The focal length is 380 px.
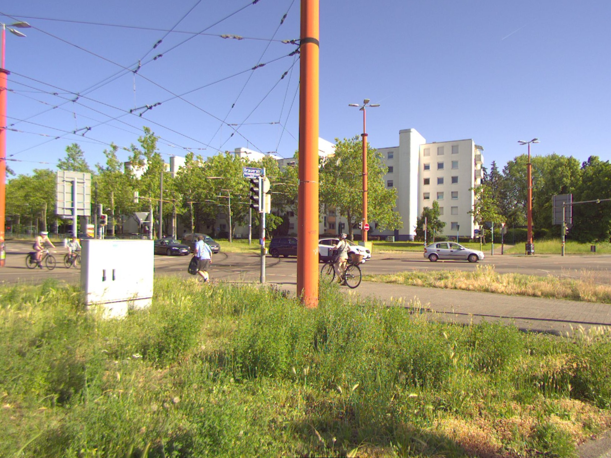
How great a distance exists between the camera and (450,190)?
228ft

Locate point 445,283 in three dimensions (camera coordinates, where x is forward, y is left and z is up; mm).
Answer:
(11609, -4412, -1654)

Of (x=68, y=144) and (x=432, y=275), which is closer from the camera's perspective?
(x=432, y=275)

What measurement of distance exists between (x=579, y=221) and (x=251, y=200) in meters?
61.6

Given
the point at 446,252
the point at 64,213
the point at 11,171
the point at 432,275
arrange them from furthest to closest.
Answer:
the point at 11,171
the point at 64,213
the point at 446,252
the point at 432,275

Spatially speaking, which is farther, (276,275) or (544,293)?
(276,275)

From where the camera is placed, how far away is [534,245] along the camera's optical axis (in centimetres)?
5035

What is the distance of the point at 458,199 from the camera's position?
68.6m

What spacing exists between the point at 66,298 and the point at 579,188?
229ft

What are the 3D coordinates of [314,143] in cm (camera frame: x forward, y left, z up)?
(770, -20, 168)

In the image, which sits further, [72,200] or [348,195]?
[348,195]

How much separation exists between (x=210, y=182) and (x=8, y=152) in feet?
135

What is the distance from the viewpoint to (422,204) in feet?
200

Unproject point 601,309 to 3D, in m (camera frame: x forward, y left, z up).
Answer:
(7.43, -6.13, -1.61)

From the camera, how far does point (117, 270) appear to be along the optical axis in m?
7.04

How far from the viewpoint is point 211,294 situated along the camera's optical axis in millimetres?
7547

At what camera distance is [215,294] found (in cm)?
785

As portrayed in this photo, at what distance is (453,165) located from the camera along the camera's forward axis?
69.3 m

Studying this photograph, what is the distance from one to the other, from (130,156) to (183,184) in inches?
606

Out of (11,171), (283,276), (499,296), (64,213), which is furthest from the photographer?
(11,171)

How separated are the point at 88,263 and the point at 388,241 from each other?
58.5 m

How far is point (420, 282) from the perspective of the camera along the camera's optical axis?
12.1 meters

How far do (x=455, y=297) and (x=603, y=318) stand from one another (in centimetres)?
301
